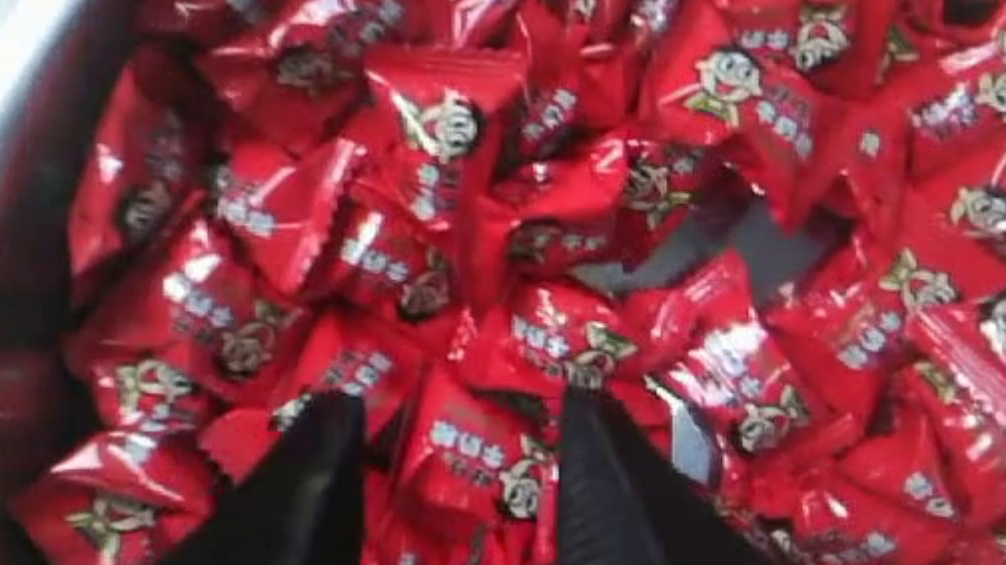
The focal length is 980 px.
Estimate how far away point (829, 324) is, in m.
0.192
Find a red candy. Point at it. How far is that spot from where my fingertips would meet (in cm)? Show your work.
Where the fingertips would meet: pixel (465, 459), depth ≈ 12.0 cm
Red candy: pixel (288, 74), depth ≈ 18.0 cm
Ahead = object depth − fingertip depth = 18.0 − 12.0 = 6.0 cm
Right of the fingertips ≈ -3.3 cm
Down from the fingertips ≈ -5.4 cm
Total distance = √(ahead² + right² + down²) = √(6.0² + (-3.3)² + (-5.4)²) = 8.7 cm
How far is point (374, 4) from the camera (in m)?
0.175
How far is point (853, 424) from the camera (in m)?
0.191
